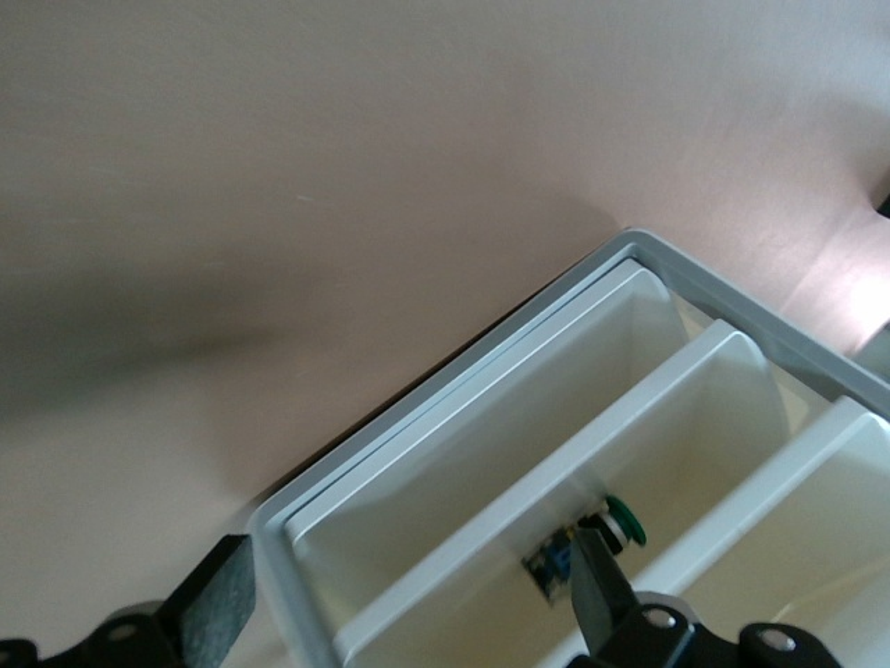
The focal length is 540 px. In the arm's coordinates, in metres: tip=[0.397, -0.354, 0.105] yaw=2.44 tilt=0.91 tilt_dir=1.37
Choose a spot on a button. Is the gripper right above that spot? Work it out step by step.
Button: at (612, 526)
Going straight down, the gripper lands at: (280, 317)
Gap right in the image ≈ 0.141 m
Gap up in the image ≈ -0.189 m
Image right, in the arm's axes = (cos(yaw), sin(yaw)) = (cos(2.44), sin(2.44)) = (-0.764, 0.645)
Image up, in the arm's axes = (-sin(yaw), cos(yaw)) = (-0.645, -0.764)
Move = gap right * image right + gap up * image up = 0.141 * (-0.764, 0.645) + (-0.189) * (-0.645, -0.764) = (0.014, 0.235) m
New position = tip + move = (0.397, -0.354) + (0.014, 0.235) = (0.411, -0.119) m
Length of the move = sqrt(0.014^2 + 0.235^2) = 0.235 m
Lined up (within 0.02 m)? 0.235 >= 0.02, so no
